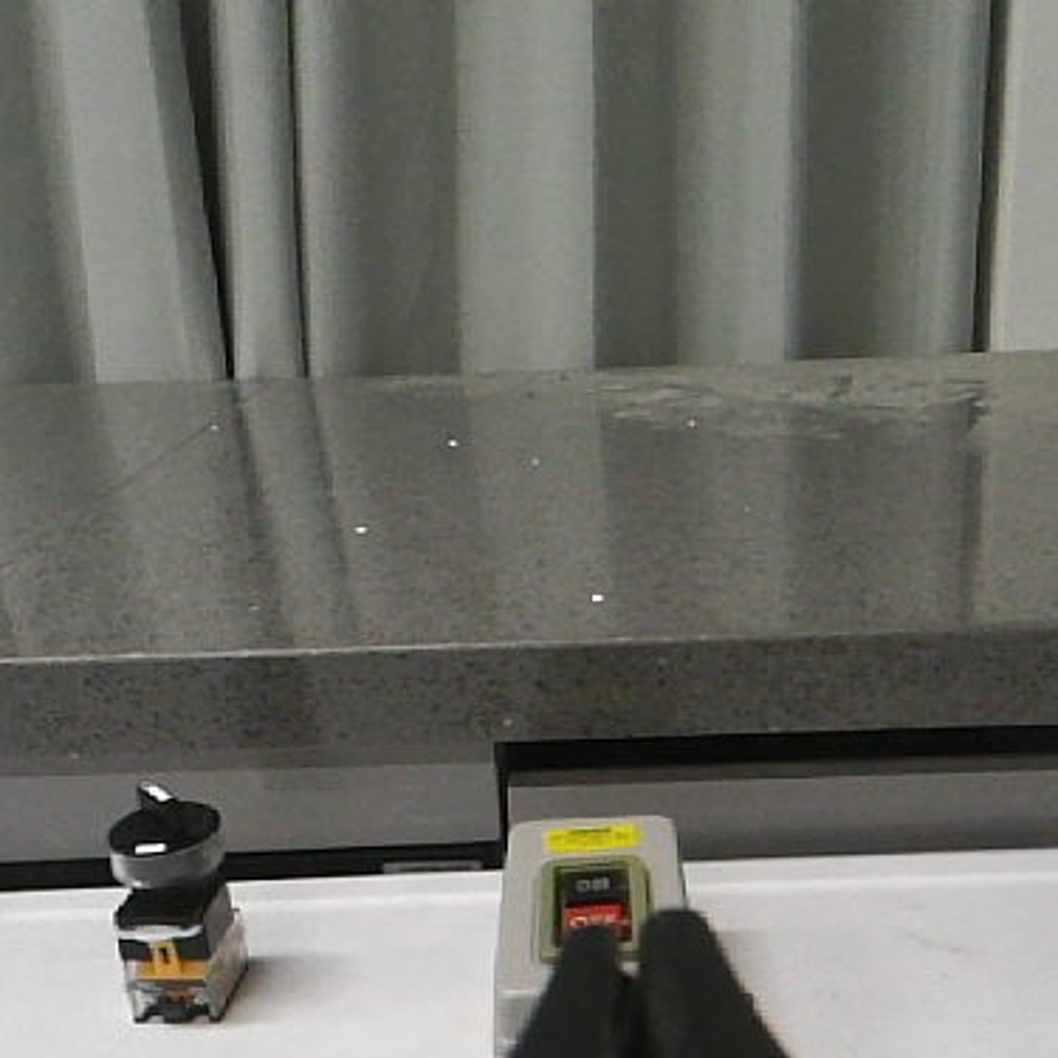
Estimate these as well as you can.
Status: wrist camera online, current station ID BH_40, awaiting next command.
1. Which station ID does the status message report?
The status message reports station ID BH_40.
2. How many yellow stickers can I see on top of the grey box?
Just one
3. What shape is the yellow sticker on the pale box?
A rectangle
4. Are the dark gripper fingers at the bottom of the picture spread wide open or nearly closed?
The gripper is nearly closed, with only a narrow gap between its fingertips.
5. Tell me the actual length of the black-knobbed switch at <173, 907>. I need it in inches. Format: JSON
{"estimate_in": 3.1}
